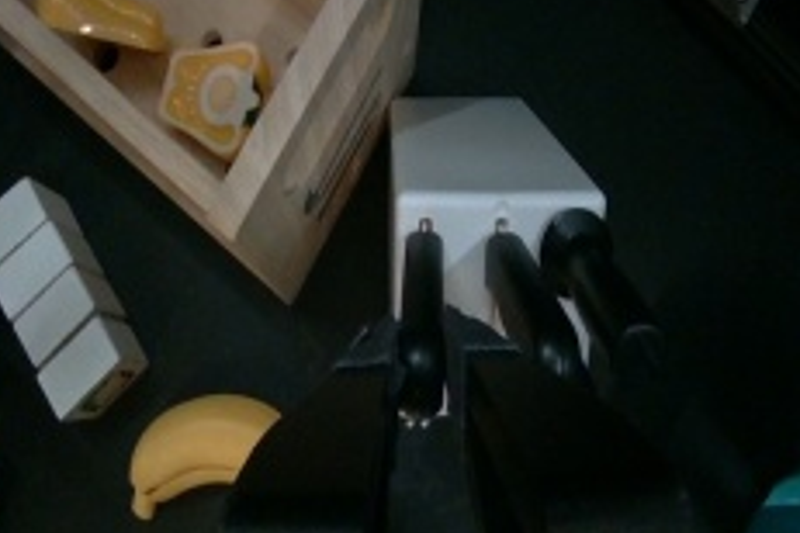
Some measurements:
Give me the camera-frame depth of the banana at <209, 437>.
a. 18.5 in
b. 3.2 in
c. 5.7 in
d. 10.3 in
d
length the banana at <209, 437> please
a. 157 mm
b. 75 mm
b
